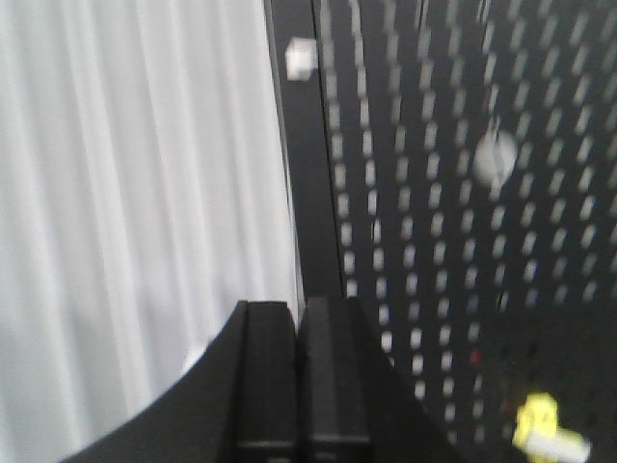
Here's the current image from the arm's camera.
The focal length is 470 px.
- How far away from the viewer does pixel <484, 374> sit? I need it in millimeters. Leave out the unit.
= 257
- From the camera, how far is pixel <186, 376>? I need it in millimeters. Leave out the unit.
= 79
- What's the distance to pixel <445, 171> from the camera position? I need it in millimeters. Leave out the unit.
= 243
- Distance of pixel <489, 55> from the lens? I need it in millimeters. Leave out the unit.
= 237
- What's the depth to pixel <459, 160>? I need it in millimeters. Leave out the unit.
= 242
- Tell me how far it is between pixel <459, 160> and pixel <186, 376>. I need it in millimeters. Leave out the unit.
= 198
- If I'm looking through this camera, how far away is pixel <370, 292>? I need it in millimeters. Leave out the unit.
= 250
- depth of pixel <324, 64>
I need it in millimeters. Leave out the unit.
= 238
